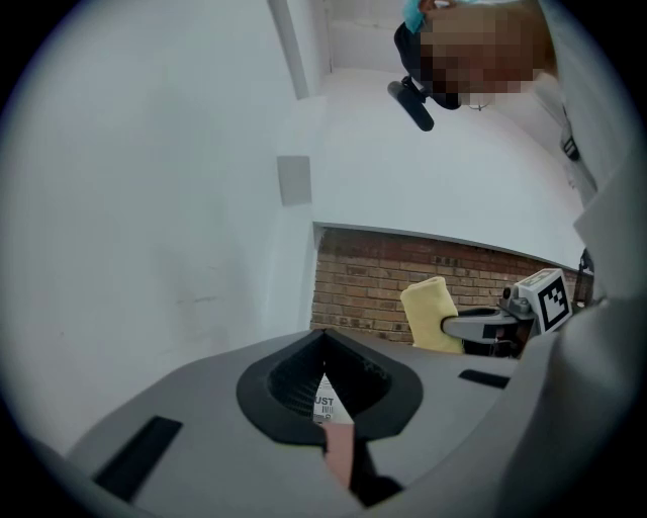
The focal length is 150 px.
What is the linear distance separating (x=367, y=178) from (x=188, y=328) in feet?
3.023

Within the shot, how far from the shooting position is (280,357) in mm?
71

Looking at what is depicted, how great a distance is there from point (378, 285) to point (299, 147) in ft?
2.632

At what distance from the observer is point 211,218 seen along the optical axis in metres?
0.318

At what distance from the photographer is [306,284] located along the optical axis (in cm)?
75.4

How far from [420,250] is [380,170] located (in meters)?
0.514

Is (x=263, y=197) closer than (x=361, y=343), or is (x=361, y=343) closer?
(x=361, y=343)

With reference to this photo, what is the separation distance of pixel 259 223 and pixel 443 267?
1028 millimetres

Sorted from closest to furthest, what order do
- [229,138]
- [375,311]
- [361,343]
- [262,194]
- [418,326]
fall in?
[361,343] → [418,326] → [229,138] → [262,194] → [375,311]

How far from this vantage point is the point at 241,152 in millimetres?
366

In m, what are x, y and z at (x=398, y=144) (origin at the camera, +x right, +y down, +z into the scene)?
(0.464, -0.681, 0.734)

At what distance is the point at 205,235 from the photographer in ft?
1.004

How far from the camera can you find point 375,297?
0.817 metres

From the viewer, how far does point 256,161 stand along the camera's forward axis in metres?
0.450

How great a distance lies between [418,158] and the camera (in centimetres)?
71.4

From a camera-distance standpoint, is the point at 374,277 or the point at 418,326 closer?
the point at 418,326

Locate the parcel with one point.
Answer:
(340, 446)

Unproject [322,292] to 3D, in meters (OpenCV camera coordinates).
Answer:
(0.009, 0.202, 0.853)
